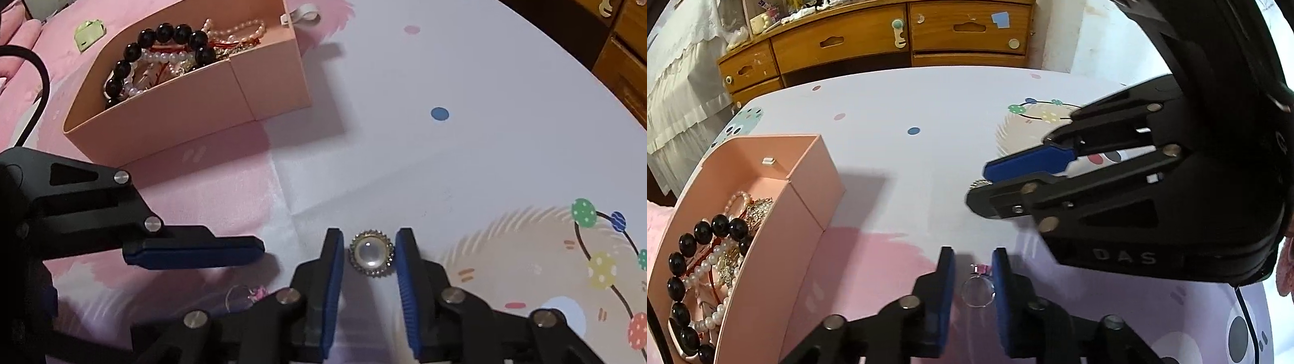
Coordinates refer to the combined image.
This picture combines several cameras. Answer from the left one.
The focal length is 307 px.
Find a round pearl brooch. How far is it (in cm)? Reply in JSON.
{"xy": [371, 255], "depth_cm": 12.6}
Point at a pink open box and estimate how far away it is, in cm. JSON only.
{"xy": [194, 107], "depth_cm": 15.1}
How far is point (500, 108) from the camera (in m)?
0.173
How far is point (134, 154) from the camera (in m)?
0.159
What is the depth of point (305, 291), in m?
0.082
